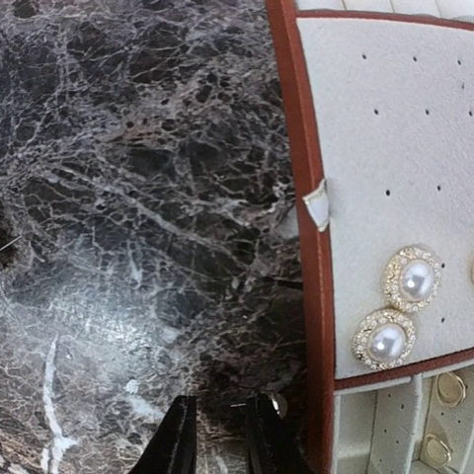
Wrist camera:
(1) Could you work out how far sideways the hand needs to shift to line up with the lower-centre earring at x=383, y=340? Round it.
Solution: Right by 4 cm.
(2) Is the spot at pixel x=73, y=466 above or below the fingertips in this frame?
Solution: Below.
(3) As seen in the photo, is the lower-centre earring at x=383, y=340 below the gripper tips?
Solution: No.
